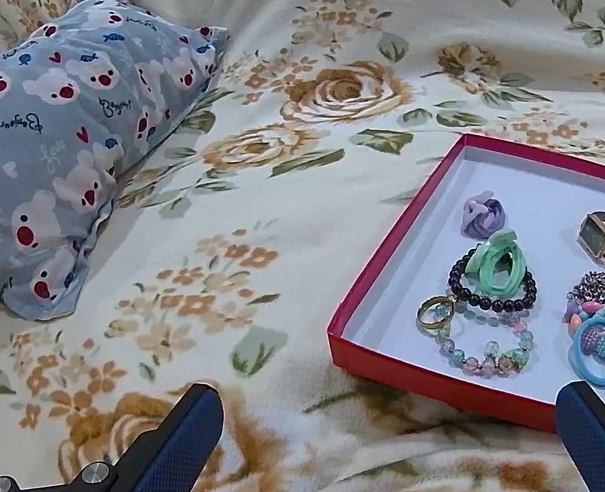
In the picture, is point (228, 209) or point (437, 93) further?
point (437, 93)

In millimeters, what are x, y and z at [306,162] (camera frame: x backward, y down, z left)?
(-480, -100, -3)

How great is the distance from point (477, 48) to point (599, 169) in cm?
30.2

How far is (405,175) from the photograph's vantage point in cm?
40.7

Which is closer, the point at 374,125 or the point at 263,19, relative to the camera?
the point at 374,125

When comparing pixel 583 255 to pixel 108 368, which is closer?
pixel 583 255

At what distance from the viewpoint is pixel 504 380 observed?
0.195m

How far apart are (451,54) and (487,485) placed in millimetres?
574

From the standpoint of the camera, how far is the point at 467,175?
37.2 centimetres

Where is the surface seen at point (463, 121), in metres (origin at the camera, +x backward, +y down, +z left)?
(-0.501, -0.172, -0.211)

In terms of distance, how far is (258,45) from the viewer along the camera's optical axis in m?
0.618

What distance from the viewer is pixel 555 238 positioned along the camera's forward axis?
0.924ft

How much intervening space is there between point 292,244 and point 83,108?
1.054ft

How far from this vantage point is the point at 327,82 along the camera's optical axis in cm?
58.0

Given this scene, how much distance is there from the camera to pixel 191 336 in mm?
304

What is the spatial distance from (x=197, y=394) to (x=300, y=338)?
0.171m

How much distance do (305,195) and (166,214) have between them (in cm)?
17.0

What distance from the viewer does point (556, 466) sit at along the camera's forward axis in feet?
0.459

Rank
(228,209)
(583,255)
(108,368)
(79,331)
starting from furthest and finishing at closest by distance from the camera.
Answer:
(228,209) → (79,331) → (108,368) → (583,255)

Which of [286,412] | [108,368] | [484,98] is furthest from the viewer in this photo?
[484,98]

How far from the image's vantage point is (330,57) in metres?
0.576

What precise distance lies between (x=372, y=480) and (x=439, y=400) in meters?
0.055

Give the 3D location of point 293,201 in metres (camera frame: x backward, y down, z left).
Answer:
(-0.407, -0.045, 0.009)
